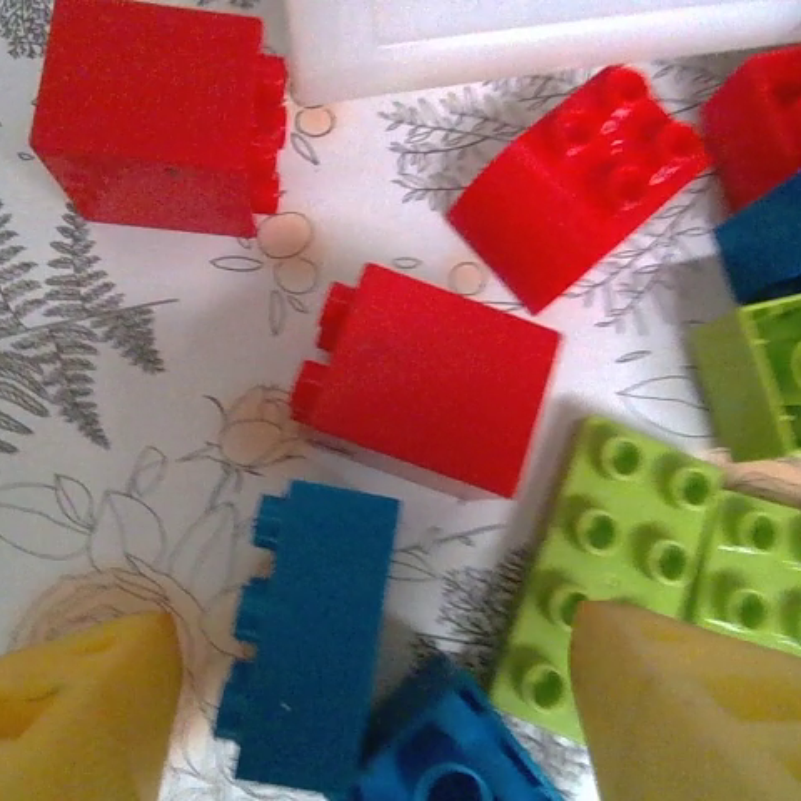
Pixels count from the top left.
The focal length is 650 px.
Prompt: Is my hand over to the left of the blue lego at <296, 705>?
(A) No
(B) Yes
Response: A

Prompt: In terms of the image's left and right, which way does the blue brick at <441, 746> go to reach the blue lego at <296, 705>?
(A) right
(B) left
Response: B

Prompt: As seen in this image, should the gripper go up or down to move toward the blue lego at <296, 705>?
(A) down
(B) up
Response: A

